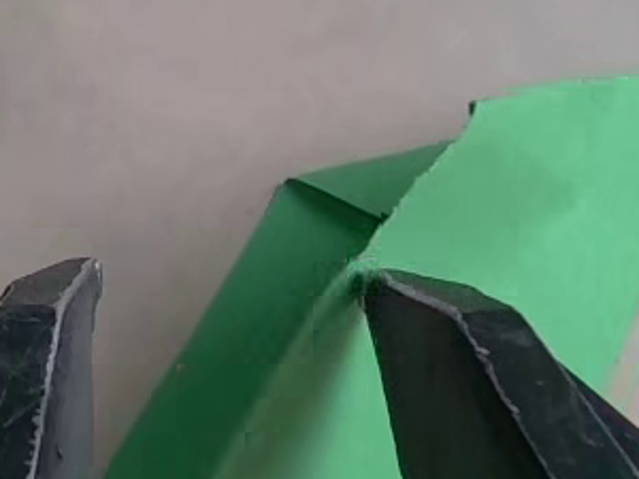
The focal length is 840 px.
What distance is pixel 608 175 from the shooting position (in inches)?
5.89

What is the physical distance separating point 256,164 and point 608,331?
73mm

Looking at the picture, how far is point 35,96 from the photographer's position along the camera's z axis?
180 millimetres

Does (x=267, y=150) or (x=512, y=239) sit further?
(x=267, y=150)

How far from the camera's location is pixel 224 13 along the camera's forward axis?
0.620 ft

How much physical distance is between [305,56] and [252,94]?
15 mm

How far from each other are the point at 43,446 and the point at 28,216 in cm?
11.5

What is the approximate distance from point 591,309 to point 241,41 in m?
0.093

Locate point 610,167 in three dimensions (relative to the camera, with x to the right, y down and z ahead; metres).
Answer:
(0.048, -0.013, 0.150)

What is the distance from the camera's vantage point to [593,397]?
0.076m

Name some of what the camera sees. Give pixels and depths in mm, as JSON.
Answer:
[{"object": "paper", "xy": [497, 237], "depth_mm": 125}]

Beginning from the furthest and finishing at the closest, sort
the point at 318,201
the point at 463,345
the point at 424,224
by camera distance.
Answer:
the point at 318,201 → the point at 424,224 → the point at 463,345

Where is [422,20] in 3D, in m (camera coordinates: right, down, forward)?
(0.022, -0.049, 0.188)

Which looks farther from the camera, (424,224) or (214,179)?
(214,179)

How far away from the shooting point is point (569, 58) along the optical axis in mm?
180

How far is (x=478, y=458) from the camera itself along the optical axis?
7.6 cm

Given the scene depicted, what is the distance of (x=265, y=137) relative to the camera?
178 mm

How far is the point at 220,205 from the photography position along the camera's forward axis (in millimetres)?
171
